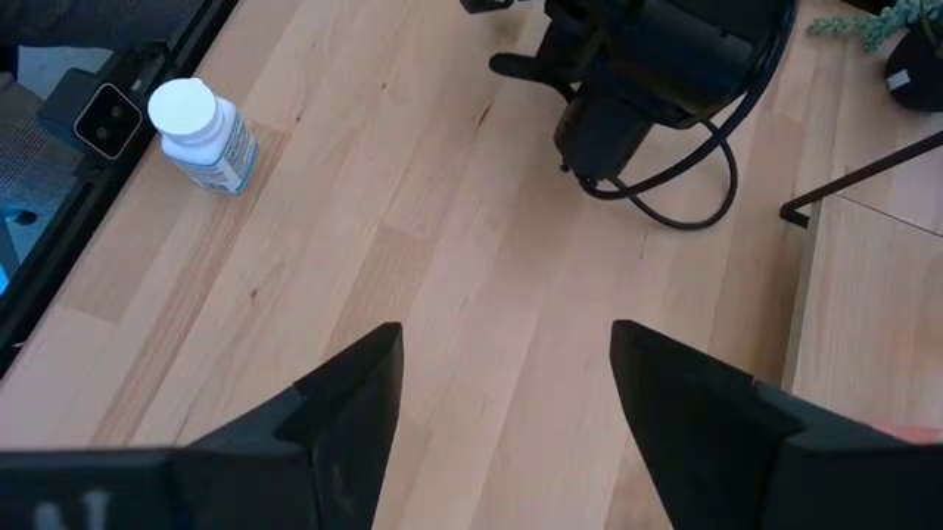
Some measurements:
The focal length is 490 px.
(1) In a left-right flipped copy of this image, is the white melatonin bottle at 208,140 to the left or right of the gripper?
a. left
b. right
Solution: b.
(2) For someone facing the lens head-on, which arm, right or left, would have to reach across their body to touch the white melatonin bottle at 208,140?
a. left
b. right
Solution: a.
